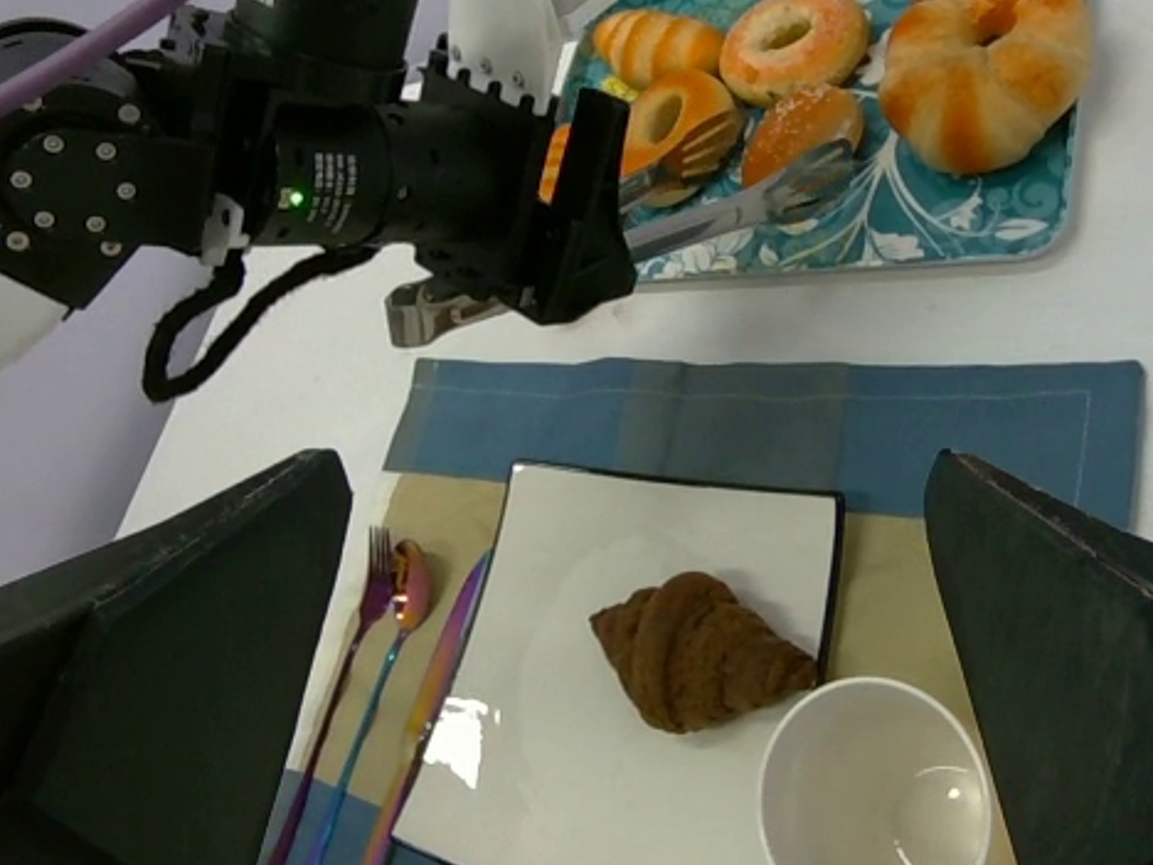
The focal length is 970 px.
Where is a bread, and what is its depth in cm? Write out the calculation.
Position in the image: (991, 57)
Endpoints: (885, 75), (1087, 75)
Apparent size = 1087 − 885 = 202 px
True size ≈ 10.1 cm
Depth = focal length × true size / apparent size = 970 × 10.1 / 202 = 48.5 cm
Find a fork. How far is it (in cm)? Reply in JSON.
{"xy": [378, 575], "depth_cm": 62.6}
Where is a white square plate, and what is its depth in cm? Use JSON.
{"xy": [602, 816], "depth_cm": 45.8}
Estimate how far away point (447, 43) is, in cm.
42.7
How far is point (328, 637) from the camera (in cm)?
62.8
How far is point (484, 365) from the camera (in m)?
0.669
